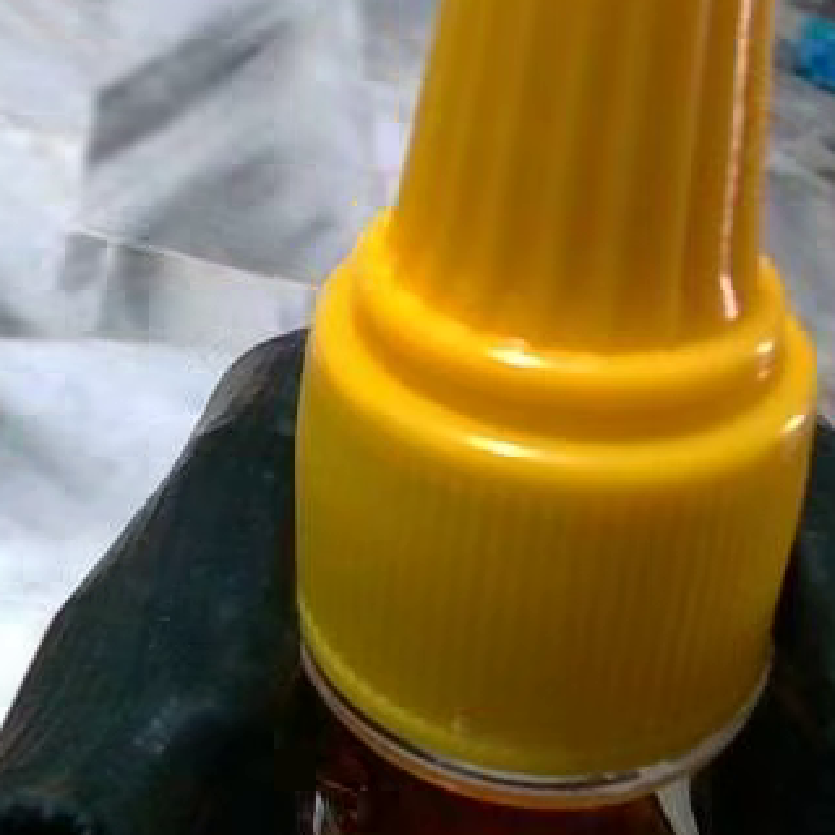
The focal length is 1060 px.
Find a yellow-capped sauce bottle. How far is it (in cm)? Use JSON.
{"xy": [557, 306], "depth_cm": 5.6}
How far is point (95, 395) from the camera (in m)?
0.948
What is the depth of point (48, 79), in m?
1.165
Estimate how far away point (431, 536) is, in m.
0.056
